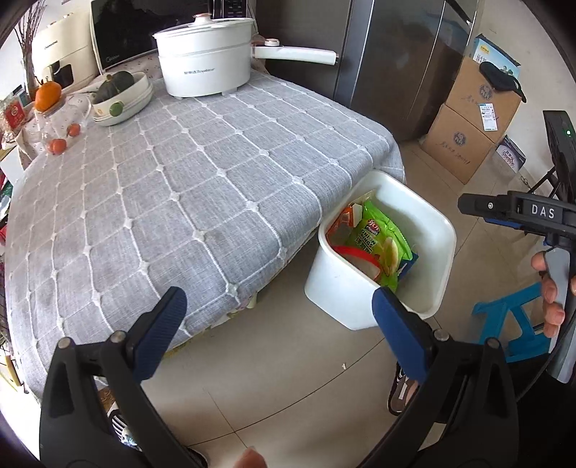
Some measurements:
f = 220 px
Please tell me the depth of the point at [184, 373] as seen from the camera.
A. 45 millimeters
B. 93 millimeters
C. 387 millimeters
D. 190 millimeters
C. 387 millimeters
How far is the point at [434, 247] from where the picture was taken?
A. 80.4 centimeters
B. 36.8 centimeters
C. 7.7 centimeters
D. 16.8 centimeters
B. 36.8 centimeters
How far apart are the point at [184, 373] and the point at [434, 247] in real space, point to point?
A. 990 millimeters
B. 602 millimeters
B. 602 millimeters
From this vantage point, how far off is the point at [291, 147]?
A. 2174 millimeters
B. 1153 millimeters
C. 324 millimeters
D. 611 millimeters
C. 324 millimeters
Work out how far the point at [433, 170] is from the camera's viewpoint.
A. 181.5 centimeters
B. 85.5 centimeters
B. 85.5 centimeters
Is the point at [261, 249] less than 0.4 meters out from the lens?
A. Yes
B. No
A. Yes
